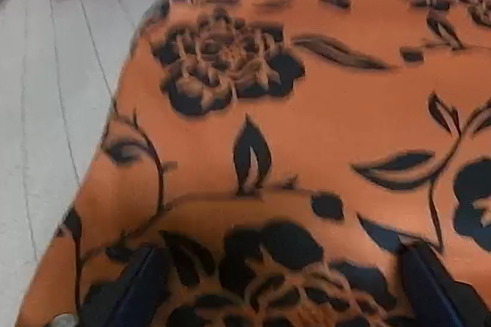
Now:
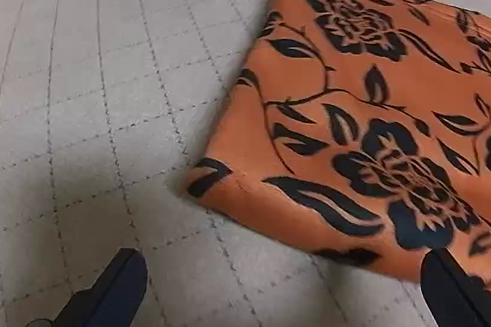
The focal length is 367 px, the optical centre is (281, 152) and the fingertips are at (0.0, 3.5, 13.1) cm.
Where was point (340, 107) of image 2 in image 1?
[179, 231]
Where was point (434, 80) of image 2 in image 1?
[353, 103]
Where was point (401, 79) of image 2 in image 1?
[292, 127]
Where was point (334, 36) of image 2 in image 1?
[188, 97]
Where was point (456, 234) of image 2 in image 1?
out of view
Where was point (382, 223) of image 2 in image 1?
out of view
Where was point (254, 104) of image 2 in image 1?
[66, 265]
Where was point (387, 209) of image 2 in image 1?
out of view
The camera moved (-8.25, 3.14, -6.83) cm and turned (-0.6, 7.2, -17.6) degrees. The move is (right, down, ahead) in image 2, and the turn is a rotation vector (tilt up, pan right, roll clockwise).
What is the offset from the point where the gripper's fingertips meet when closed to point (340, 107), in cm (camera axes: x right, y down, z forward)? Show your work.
Match in image 1: (179, 231)
Lens distortion: small
With the camera's turn undone = (179, 231) rotated by (0.6, -7.2, 17.6) degrees = (108, 187)
Shift in x = 108 - 340 = -232 px
Pixels from centre = 108 - 281 = -173 px
Depth = (focal length * move right - pixels from centre * move ahead) / shift = (367 * (-8.25) - (-173) * (-6.83)) / (-232) = (-3027.75 - 1181.59) / (-232) = -4209.34 / (-232) = 18.1 cm
Right of the camera = (x - centre x) * depth / focal length = (340 - 281) * 18.1 / 367 = 2.9 cm
Down from the camera = (y - centre y) * depth / focal length = (107 - 152) * 18.1 / 367 = -2.2 cm
Offset = (right, down, depth) - fingertips = (2.9, -2.2, 18.1) - (0.0, 3.5, 13.1) = (2.9, -5.7, 5.0) cm
Between the fingers? no
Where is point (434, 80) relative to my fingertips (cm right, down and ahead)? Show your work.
Match in image 1: (353, 103)
Lens distortion: too large to triangulate
Depth ~ 21.9 cm
Right of the camera ~ 9.9 cm
Down from the camera ~ -4.6 cm
Offset = (right, down, depth) - fingertips = (9.9, -4.6, 21.9) - (0.0, 3.5, 13.1) = (9.9, -8.1, 8.8) cm
Between the fingers? no
